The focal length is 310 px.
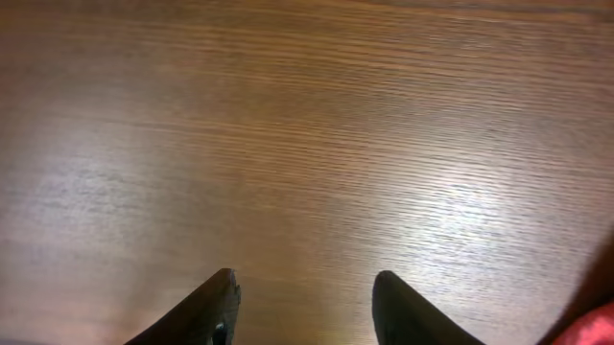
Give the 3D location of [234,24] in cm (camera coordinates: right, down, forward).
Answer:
(-3.4, -7.2, 15.2)

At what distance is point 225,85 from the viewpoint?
166 millimetres

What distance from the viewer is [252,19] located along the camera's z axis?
0.493 feet

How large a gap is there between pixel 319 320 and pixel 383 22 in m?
0.21

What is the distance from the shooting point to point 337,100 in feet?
0.54

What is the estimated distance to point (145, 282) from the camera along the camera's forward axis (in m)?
0.24

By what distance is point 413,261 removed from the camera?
20.5 centimetres

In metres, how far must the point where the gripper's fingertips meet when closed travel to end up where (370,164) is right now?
0.10

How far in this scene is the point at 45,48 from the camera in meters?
0.17

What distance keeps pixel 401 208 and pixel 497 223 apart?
0.192 feet

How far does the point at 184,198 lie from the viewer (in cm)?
20.1

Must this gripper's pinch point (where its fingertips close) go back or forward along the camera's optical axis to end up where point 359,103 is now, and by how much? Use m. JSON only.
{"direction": "forward", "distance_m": 0.069}

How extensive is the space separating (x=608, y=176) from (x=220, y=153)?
0.22 meters

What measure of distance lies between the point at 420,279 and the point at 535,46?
0.15 metres

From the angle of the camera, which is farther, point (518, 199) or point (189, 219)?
point (189, 219)

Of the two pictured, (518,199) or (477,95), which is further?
(518,199)

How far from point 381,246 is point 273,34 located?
0.14 metres

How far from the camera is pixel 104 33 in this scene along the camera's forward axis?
0.525 feet

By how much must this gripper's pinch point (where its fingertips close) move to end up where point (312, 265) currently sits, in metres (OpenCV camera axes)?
(0.006, 0.030, 0.120)

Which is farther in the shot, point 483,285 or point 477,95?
point 483,285

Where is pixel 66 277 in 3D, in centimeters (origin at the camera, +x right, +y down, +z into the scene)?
(-19.0, 8.5, 24.6)

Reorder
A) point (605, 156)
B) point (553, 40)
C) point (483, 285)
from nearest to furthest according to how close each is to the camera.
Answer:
point (553, 40) < point (605, 156) < point (483, 285)

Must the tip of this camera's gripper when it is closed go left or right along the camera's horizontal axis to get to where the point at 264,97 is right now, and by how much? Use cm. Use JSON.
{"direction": "left", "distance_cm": 2.1}

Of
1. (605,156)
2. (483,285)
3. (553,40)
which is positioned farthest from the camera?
(483,285)

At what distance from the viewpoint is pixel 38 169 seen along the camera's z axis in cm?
20.2

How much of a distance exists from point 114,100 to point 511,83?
21.1 centimetres

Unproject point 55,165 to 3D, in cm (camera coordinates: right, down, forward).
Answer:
(-16.1, -0.4, 19.9)
